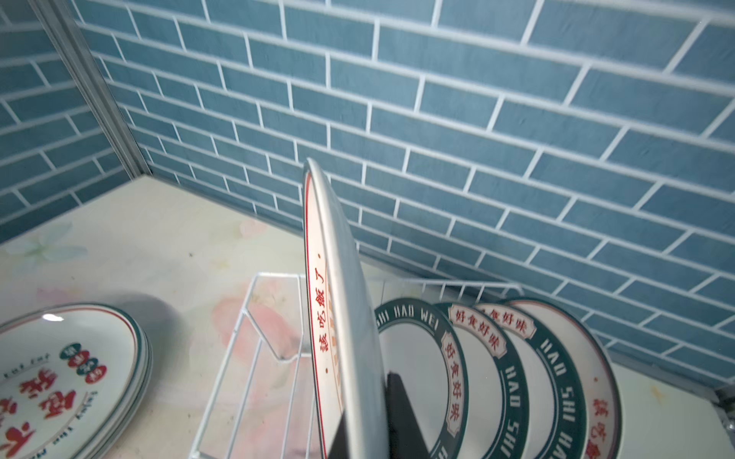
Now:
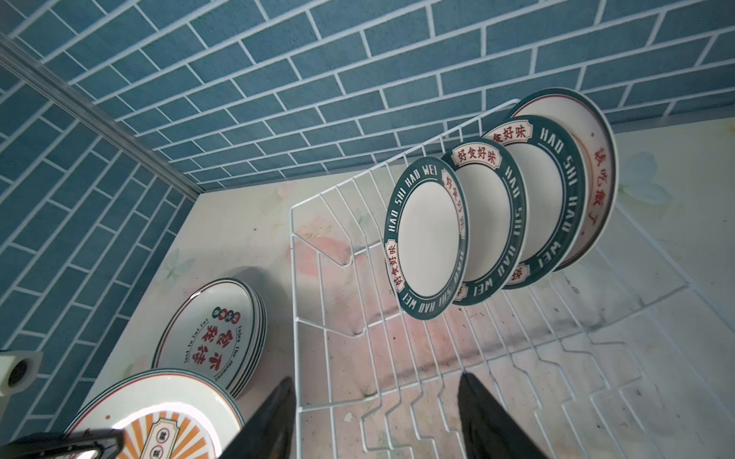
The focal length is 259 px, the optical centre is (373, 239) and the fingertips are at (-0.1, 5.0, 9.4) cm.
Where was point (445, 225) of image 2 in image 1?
[428, 396]
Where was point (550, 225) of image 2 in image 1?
[533, 451]
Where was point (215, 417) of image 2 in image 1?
out of view
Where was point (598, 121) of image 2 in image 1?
[604, 367]
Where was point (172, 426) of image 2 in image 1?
out of view
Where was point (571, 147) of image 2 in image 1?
[573, 379]
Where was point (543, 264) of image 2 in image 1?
out of view
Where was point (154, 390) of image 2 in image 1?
out of view
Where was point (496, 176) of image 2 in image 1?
[493, 364]
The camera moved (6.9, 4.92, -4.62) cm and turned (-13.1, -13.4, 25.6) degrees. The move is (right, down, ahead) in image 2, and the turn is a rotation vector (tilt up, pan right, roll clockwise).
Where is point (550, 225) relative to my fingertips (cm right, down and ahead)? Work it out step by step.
Match in image 1: (533, 451)
Lens distortion: small
Corrected for the turn = (533, 451) rotated by (13.1, 13.4, -25.6) degrees = (679, 297)
Parallax in x = 679 − 550 = 129 px
Pixels from centre = 679 − 373 = 306 px
Depth = (focal length × move right − pixels from centre × move ahead) / parallax = (259 × 6.9 − 306 × (-4.62)) / 129 = (1787.1 − (-1413.72)) / 129 = 3200.82 / 129 = 24.8 cm
Right of the camera = (x − centre x) × depth / focal length = (550 − 373) × 24.8 / 259 = 16.9 cm
Down from the camera = (y − centre y) × depth / focal length = (225 − 239) × 24.8 / 259 = -1.3 cm
From the fingertips = (right, down, depth) − fingertips = (16.9, -1.3, 24.8) − (-0.1, 5.0, 9.4) = (17.0, -6.3, 15.4) cm
Would the fingertips close on that exact spot? no
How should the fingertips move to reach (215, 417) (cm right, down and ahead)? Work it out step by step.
Match in image 1: out of view, so can't triangulate
Depth ≈ 23.1 cm
Right of the camera ≈ -14.2 cm
Down from the camera ≈ 14.8 cm
From the fingertips = (right, down, depth) − fingertips = (-14.2, 14.8, 23.1) − (-0.1, 5.0, 9.4) = (-14.1, 9.8, 13.7) cm
Would the fingertips close on that exact spot? no
